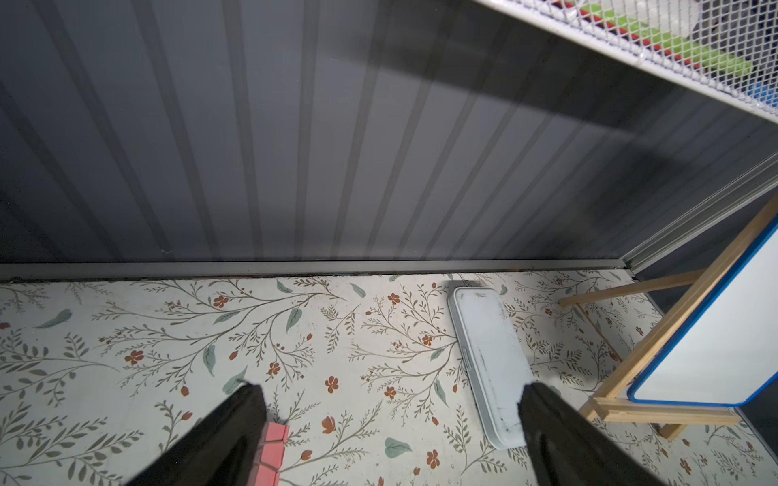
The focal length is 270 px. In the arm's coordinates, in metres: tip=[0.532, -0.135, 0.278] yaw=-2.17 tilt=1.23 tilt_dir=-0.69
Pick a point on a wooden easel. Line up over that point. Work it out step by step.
Wooden easel: pixel (614, 409)
Where the gripper would land: (327, 473)
Offset right in the image ~ 0.321 m
Offset up in the image ~ 0.055 m
Image right, in the arm's axes = (cos(yaw), sin(yaw)) = (cos(-2.17), sin(-2.17)) = (-0.564, -0.826)
Image up, in the arm's axes = (-sin(yaw), cos(yaw)) = (0.826, -0.564)
Move = offset right * image right + offset up * image up = 0.321 * (-0.564, -0.826) + 0.055 * (0.826, -0.564) = (-0.136, -0.296) m
New position = tip + move = (0.532, -0.135) + (-0.136, -0.296) = (0.396, -0.431) m
Distance to move = sqrt((-0.136)**2 + (-0.296)**2) = 0.326 m
Lined up to begin with (within 0.02 m)? 0.326 >= 0.02, so no
